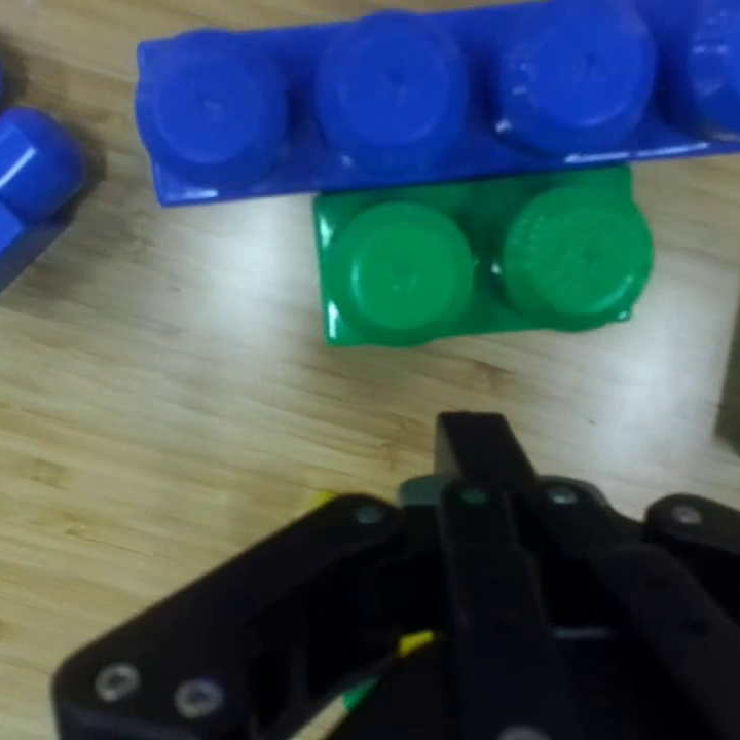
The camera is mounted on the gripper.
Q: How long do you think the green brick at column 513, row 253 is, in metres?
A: Around 0.056 m
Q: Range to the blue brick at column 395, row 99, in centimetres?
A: Around 12.3 cm
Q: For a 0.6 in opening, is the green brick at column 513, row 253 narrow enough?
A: No
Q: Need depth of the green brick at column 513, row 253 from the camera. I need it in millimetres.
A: Around 129 mm
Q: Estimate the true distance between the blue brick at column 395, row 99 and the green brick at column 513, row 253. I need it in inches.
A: Around 1.3 in
